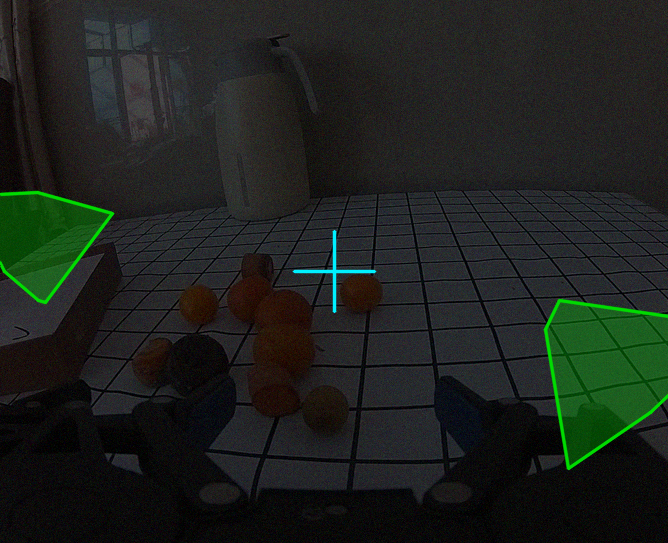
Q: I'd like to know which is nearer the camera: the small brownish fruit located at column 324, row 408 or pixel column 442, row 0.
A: the small brownish fruit located at column 324, row 408
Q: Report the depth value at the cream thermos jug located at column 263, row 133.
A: 0.525 m
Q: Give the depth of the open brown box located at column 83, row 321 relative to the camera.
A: 0.295 m
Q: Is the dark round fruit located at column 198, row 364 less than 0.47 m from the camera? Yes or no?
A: yes
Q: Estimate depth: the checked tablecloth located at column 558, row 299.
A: 0.294 m
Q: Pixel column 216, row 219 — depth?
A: 0.610 m
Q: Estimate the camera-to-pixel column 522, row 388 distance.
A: 0.211 m
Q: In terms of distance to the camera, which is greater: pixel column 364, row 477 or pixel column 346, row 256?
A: pixel column 346, row 256
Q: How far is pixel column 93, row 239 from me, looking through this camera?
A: 0.622 m
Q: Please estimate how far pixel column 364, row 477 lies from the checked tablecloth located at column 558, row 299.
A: 0.227 m
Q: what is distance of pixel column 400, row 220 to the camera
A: 0.513 m
